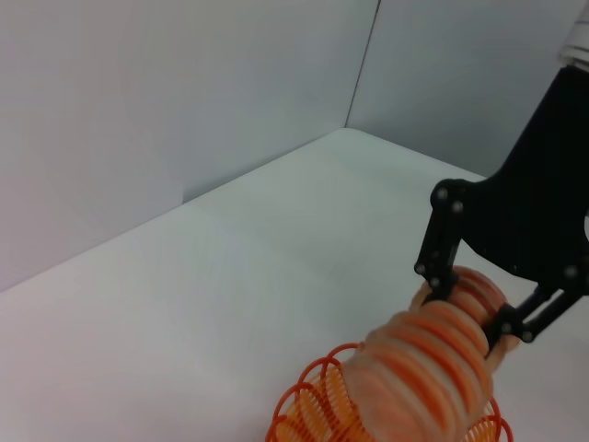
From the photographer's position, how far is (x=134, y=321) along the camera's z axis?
0.439m

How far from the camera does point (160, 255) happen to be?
514 mm

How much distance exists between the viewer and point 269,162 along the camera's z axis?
0.720m

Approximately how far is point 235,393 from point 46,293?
0.576ft

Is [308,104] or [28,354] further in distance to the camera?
[308,104]

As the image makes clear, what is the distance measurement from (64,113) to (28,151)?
3.8 cm

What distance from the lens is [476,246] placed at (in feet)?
0.824

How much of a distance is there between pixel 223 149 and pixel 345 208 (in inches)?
6.14

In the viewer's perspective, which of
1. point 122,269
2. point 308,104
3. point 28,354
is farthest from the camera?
point 308,104

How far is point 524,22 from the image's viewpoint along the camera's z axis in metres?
0.744

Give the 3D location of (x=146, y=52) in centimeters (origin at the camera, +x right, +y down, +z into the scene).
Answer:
(-11.3, -13.7, 45.0)

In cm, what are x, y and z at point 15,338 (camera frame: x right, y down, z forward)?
(-19.6, 8.2, 40.6)

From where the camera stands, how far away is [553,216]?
230 mm

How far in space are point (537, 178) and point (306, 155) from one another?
54.6cm

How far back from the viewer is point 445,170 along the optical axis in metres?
0.795

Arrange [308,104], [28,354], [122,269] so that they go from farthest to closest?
1. [308,104]
2. [122,269]
3. [28,354]

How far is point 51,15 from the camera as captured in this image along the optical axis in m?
0.365

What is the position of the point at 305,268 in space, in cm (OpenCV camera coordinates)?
(1.6, 4.3, 53.3)

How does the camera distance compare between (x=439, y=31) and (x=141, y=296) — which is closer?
(x=141, y=296)

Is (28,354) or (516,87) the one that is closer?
(28,354)

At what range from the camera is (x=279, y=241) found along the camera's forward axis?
0.565m

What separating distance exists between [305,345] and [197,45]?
0.276 m

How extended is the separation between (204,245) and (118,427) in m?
0.213
